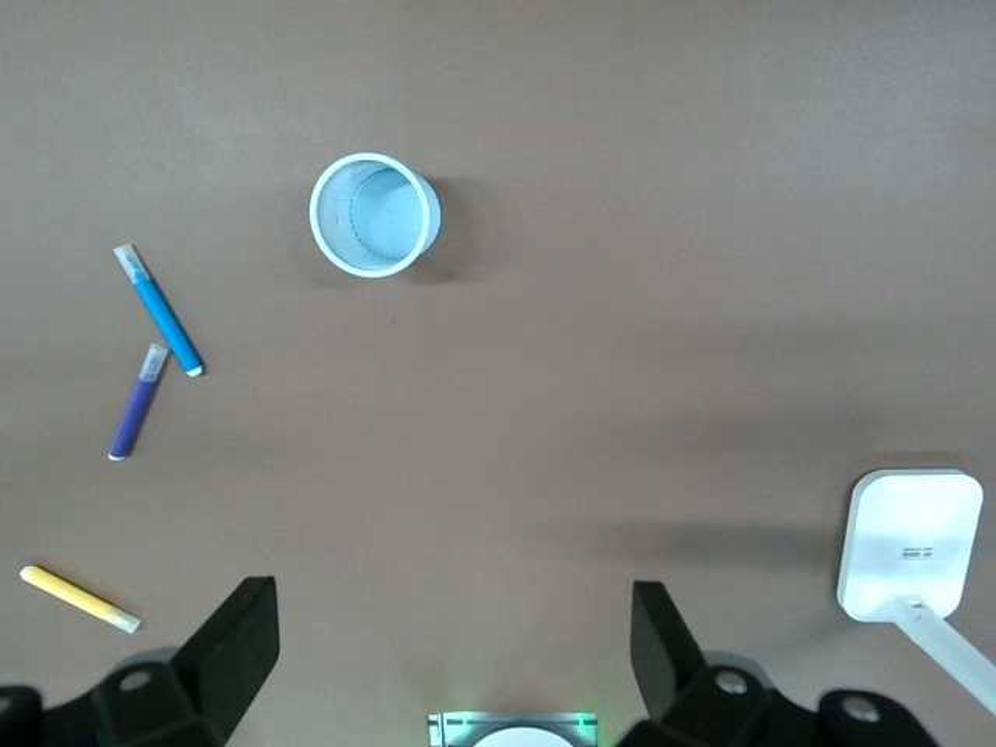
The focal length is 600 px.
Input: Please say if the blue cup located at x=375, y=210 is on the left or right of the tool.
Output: Left.
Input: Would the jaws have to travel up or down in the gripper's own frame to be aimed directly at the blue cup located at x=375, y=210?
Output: Up.
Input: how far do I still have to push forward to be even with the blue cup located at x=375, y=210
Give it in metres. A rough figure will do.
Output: 0.39m.
